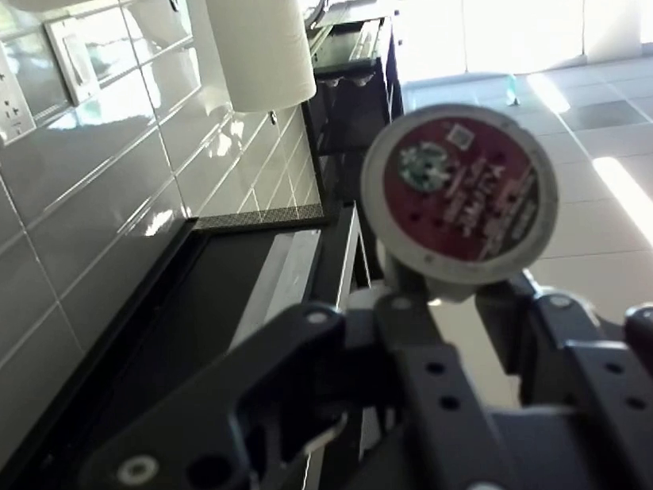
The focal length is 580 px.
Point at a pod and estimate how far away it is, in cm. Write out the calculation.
Position in the image: (460, 192)
Edge pixels: (373, 230), (550, 159)
Apparent size = sqrt((550 - 373)^2 + (230 - 159)^2) = 191 px
Actual size: about 4.5 cm
Depth = focal length * actual size / apparent size = 580 * 4.5 / 191 = 13.7 cm
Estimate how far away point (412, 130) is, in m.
0.140
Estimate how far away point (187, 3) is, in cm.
58.9
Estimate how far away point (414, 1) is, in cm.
446.3
